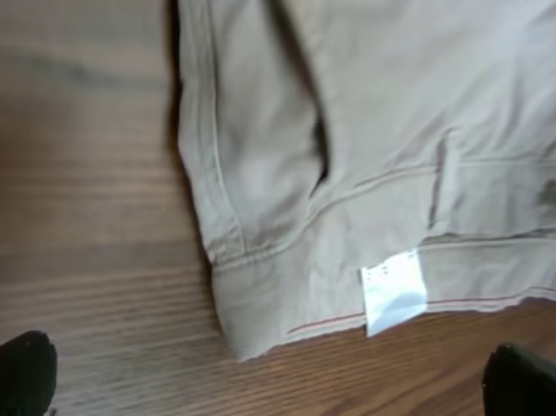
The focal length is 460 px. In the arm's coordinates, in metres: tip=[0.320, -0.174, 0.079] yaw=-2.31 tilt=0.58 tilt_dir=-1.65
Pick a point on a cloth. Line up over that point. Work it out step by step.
Cloth: at (450, 95)
Going straight down, the gripper lands at: (161, 260)
Gap right in the image ≈ 0.151 m
Gap up in the image ≈ 0.072 m
Image right, in the arm's axes = (cos(yaw), sin(yaw)) = (cos(-2.31), sin(-2.31)) = (-0.674, -0.739)
Image up, in the arm's axes = (-sin(yaw), cos(yaw)) = (0.739, -0.674)
Move = gap right * image right + gap up * image up = 0.151 * (-0.674, -0.739) + 0.072 * (0.739, -0.674) = (-0.049, -0.160) m
New position = tip + move = (0.320, -0.174) + (-0.049, -0.160) = (0.271, -0.334) m
Length of the move = sqrt((-0.049)^2 + (-0.160)^2) = 0.167 m
Lined up already (within 0.02 m)? 0.167 >= 0.02, so no
